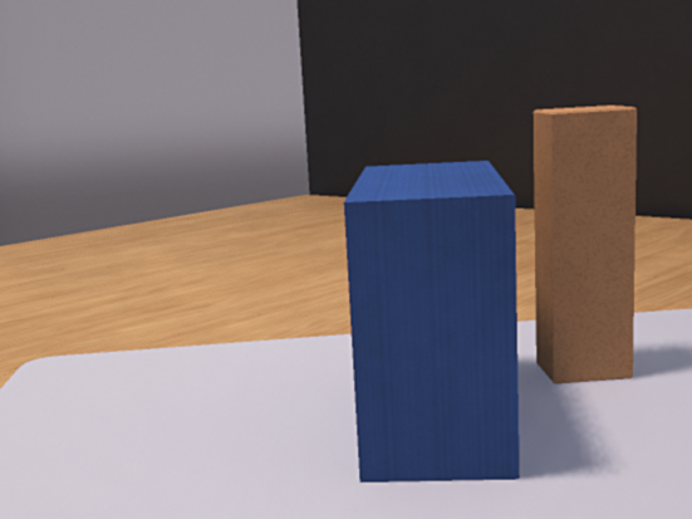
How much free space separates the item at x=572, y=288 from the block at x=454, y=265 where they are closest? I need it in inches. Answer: ~0.8 inches.
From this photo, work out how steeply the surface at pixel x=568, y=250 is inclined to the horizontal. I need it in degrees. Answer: ~90°.
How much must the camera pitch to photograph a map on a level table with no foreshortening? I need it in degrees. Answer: ~79°.
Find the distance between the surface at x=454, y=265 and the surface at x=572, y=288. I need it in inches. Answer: ~4.4 inches.
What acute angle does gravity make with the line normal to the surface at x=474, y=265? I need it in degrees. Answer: ~90°.
